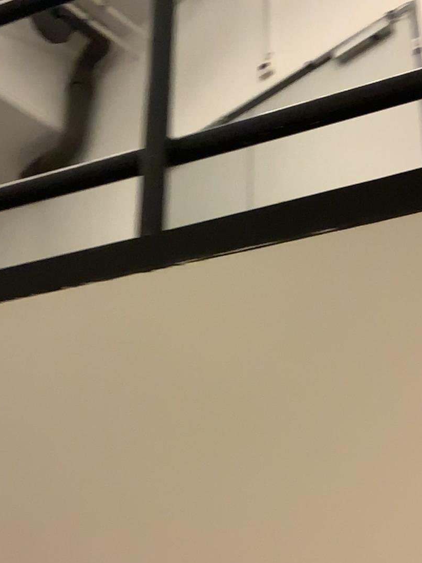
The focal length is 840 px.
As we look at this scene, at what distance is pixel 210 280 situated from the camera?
88 cm

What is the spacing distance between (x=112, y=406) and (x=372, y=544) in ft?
0.99

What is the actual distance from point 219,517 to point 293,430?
0.34ft

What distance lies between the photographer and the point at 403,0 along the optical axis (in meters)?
3.78

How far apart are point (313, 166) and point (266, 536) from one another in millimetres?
3092

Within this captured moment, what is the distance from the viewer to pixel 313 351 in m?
0.79

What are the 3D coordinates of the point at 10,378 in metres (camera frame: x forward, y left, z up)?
(0.93, 0.22, -0.11)

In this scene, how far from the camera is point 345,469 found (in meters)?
0.72

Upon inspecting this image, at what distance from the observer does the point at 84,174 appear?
3.66 feet

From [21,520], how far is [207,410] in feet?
0.71

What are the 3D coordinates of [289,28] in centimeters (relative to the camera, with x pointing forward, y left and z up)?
(433, -40, 128)

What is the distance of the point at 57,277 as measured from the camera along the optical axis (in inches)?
38.8

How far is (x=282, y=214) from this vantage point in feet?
2.95

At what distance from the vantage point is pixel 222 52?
4705 mm

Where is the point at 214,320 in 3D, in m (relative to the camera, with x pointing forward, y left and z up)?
(0.85, 0.00, -0.04)

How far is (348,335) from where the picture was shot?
78 centimetres
